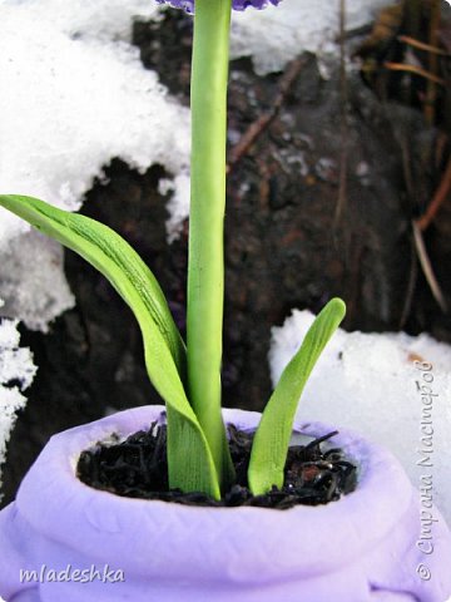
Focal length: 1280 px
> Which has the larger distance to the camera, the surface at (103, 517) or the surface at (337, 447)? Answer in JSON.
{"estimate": "surface at (337, 447)"}
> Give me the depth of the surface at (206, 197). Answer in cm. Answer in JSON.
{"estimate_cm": 27.4}
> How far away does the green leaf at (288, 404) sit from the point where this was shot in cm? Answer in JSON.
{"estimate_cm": 27.5}
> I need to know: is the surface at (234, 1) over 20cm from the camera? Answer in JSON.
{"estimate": true}
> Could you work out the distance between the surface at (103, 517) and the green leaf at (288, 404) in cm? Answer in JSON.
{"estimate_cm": 4.8}
